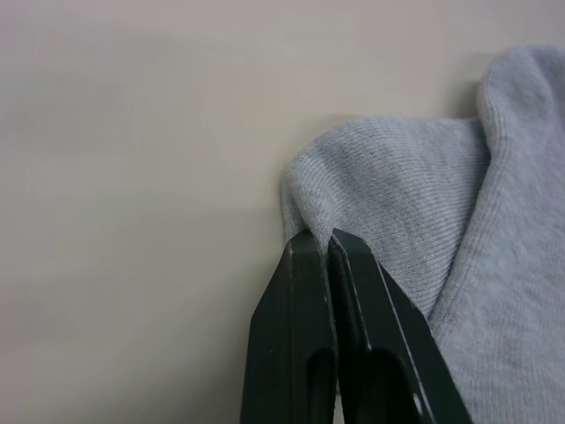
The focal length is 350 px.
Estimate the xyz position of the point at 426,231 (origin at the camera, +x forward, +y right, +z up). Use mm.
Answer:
(94, 40, -6)

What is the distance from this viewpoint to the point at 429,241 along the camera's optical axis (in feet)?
0.31

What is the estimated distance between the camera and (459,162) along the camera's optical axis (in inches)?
4.08

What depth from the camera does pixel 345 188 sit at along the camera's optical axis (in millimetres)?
98

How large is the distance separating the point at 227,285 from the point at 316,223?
29mm

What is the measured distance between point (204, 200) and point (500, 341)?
3.47 inches

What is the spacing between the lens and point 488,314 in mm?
92

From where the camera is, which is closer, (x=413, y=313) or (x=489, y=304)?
(x=413, y=313)

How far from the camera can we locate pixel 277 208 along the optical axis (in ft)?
0.32

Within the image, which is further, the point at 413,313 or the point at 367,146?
the point at 367,146

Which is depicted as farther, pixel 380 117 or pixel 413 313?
pixel 380 117

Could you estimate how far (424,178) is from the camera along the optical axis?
0.320 ft

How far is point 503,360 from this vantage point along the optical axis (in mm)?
88

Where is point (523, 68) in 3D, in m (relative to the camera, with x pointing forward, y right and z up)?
(0.113, 0.080, 0.047)

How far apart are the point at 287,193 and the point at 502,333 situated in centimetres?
6.9

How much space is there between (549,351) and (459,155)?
0.194 feet

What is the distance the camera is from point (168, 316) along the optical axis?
8.9 cm

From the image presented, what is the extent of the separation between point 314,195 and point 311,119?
25 millimetres

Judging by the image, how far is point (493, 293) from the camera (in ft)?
0.31

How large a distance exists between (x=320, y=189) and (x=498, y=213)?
5.2 centimetres

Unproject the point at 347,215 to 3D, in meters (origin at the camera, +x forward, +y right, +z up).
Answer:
(0.098, 0.019, -0.001)
